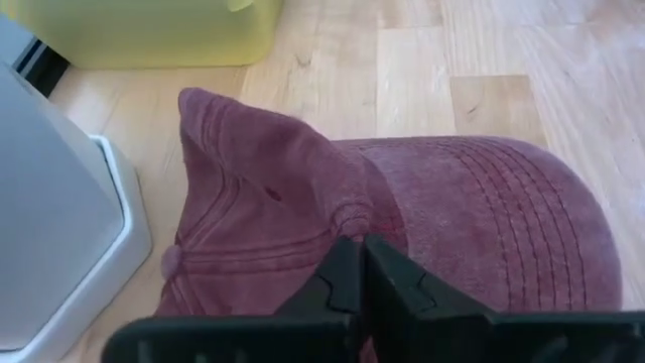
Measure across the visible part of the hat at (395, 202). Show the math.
Physical size ≈ 18.1 cm
Opposite edges: (185, 202), (596, 202)
Size in the image = 596 − 185 = 411 px
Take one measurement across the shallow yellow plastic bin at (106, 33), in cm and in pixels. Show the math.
Physical size ≈ 16.2 cm
Opposite edges: (35, 34), (273, 34)
Size in the image = 273 − 35 = 238 px
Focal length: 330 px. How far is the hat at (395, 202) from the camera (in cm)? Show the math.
Depth = focal length × physical size / size in the image = 330 × 18.1 / 411 = 14.5 cm
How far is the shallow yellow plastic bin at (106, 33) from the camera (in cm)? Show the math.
Depth = focal length × physical size / size in the image = 330 × 16.2 / 238 = 22.5 cm
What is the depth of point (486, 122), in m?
0.191
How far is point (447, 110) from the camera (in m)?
0.198
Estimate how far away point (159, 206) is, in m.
0.192
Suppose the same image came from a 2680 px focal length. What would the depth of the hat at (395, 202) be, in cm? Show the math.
Depth = focal length × physical size / size in the image = 2680 × 18.1 / 411 = 118.0 cm
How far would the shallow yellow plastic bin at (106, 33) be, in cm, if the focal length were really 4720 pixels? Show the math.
Depth = focal length × physical size / size in the image = 4720 × 16.2 / 238 = 321.3 cm
